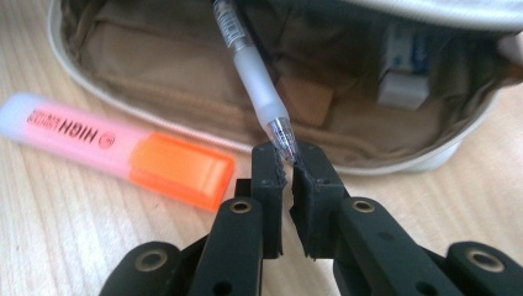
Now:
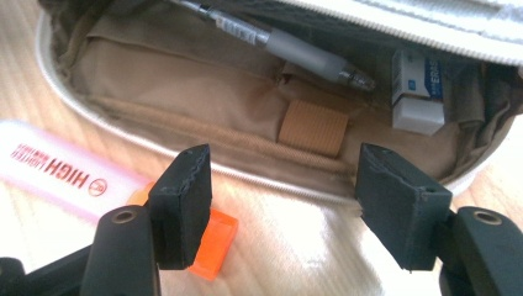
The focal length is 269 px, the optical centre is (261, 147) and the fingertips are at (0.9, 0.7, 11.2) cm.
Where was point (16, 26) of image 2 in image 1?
[32, 10]
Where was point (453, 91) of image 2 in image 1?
[440, 68]
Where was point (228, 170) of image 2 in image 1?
[220, 141]
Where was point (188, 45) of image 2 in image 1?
[186, 28]
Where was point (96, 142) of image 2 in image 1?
[102, 114]
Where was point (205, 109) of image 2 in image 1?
[201, 85]
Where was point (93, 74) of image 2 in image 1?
[99, 54]
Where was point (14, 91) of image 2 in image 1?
[28, 69]
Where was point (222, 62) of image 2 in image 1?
[218, 43]
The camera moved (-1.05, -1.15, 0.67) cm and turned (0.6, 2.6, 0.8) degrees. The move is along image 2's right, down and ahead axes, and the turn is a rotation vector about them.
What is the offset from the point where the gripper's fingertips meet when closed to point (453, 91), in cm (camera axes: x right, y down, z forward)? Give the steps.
Match in image 1: (440, 68)
Lens distortion: small
Without the rotation = (440, 68) rotated by (-0.6, -2.6, -0.8) degrees = (421, 71)
Parallax in x = 421 − 453 = -32 px
Pixels from centre = 421 − 261 = 160 px
Depth = (focal length × move right − pixels from centre × move ahead) ÷ parallax = (269 × (-1.05) − 160 × 0.67) ÷ (-32) = (-282.45 − 107.2) ÷ (-32) = -389.65 ÷ (-32) = 12.2 cm
Right of the camera = (x − centre x) × depth ÷ focal length = (453 − 261) × 12.2 ÷ 269 = 8.7 cm
Down from the camera = (y − centre y) × depth ÷ focal length = (91 − 147) × 12.2 ÷ 269 = -2.5 cm
Offset = (right, down, depth) − fingertips = (8.7, -2.5, 12.2) − (0.9, 0.7, 11.2) = (7.8, -3.2, 1.0) cm
Is that point where the fingertips would close? no
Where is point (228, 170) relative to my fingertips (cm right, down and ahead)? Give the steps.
Match in image 1: (220, 141)
Lens distortion: small
Without the rotation = (220, 141) rotated by (-0.6, -2.6, -0.8) degrees = (207, 144)
Parallax in y = 144 − 170 = -26 px
Pixels from centre = 144 − 147 = -3 px
Depth = (focal length × move down − pixels from centre × move ahead) ÷ parallax = (269 × (-1.15) − (-3) × 0.67) ÷ (-26) = (-309.35 − (-2.01)) ÷ (-26) = -307.34 ÷ (-26) = 11.8 cm
Right of the camera = (x − centre x) × depth ÷ focal length = (228 − 261) × 11.8 ÷ 269 = -1.4 cm
Down from the camera = (y − centre y) × depth ÷ focal length = (170 − 147) × 11.8 ÷ 269 = 1.0 cm
Offset = (right, down, depth) − fingertips = (-1.4, 1.0, 11.8) − (0.9, 0.7, 11.2) = (-2.3, 0.3, 0.6) cm
Is that point where the fingertips would close? maybe
